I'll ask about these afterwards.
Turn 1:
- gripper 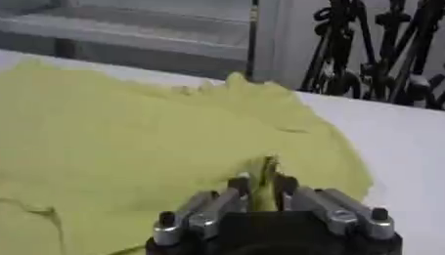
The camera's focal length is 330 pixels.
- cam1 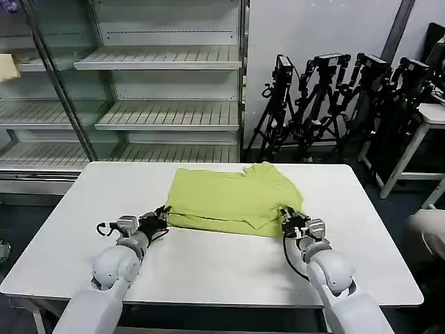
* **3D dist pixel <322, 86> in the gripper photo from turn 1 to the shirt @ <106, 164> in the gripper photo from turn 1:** 82 centimetres
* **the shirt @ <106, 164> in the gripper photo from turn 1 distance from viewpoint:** 31 centimetres
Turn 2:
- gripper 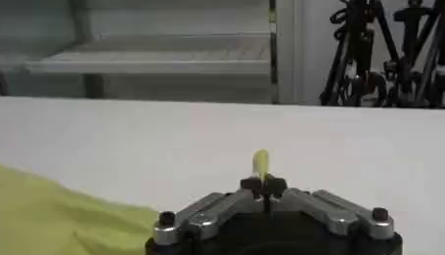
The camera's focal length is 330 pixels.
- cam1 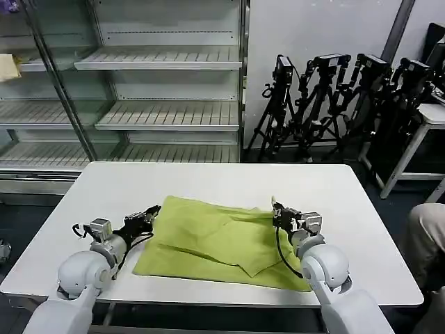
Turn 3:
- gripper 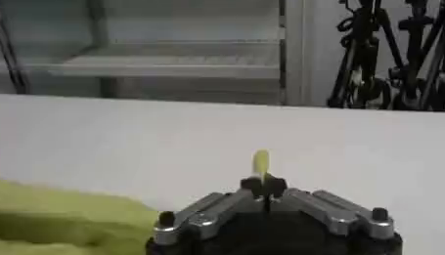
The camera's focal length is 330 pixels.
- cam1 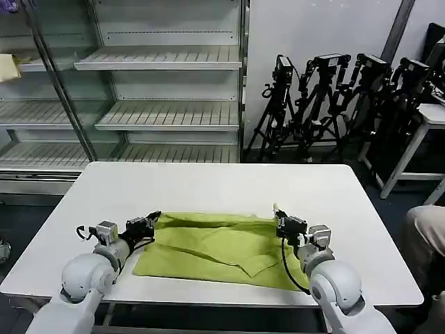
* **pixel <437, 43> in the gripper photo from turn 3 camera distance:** 94 centimetres
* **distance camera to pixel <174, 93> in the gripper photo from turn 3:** 154 centimetres
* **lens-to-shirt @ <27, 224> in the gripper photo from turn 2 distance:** 33 centimetres
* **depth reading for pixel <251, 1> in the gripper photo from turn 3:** 128 centimetres
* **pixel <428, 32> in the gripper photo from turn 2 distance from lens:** 94 centimetres
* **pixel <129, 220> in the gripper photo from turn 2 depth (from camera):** 31 centimetres
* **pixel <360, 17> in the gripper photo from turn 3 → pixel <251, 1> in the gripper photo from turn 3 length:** 47 centimetres
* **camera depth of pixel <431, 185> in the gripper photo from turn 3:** 33 centimetres
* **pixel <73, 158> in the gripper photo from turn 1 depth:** 32 centimetres
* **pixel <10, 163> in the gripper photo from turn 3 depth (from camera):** 48 centimetres
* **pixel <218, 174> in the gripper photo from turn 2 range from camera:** 37 centimetres
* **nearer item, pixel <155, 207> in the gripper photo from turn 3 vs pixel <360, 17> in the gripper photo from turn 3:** pixel <155, 207> in the gripper photo from turn 3
